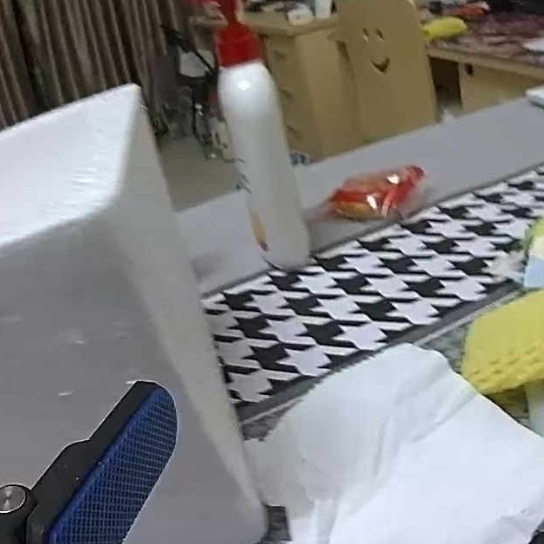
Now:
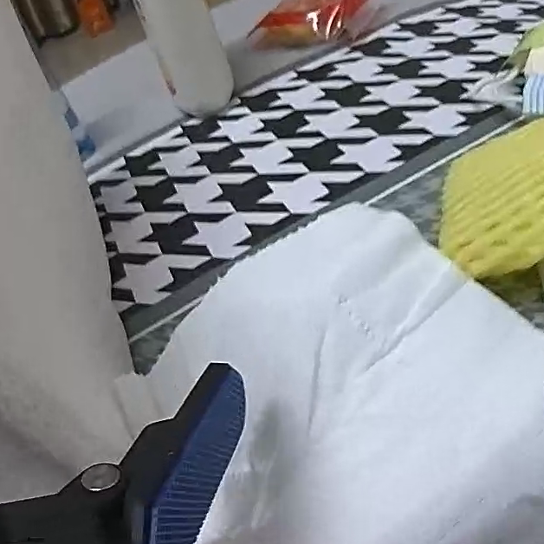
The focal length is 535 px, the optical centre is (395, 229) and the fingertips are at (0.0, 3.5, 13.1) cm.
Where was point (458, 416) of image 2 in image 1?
[467, 471]
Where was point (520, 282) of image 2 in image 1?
[512, 399]
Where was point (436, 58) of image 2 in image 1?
[465, 238]
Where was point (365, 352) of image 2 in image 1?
[412, 433]
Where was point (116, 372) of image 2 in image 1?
[242, 440]
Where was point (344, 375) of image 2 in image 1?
[398, 446]
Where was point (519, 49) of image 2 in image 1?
[527, 235]
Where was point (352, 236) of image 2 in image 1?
[406, 364]
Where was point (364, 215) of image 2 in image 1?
[413, 351]
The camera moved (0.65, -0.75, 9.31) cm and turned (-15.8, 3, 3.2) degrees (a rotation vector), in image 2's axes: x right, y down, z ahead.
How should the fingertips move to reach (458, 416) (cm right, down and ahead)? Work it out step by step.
In image 1: (467, 471)
Lens distortion: too large to triangulate
Depth by eye ≈ 12.5 cm
Right of the camera ≈ 1.5 cm
Down from the camera ≈ 4.6 cm
From the fingertips = (right, down, depth) - fingertips = (1.5, 4.6, 12.5) - (0.0, 3.5, 13.1) = (1.5, 1.1, -0.6) cm
Is that point where the fingertips would close? yes
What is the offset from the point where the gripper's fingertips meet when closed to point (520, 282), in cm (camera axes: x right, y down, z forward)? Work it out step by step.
In image 1: (512, 399)
Lens distortion: too large to triangulate
Depth by eye ≈ 16.0 cm
Right of the camera = (x - centre x) · depth / focal length = (520 - 395) · 16.0 / 535 = 3.7 cm
Down from the camera = (y - centre y) · depth / focal length = (282 - 229) · 16.0 / 535 = 1.6 cm
From the fingertips = (right, down, depth) - fingertips = (3.7, 1.6, 16.0) - (0.0, 3.5, 13.1) = (3.7, -1.9, 2.9) cm
Is that point where the fingertips would close? no
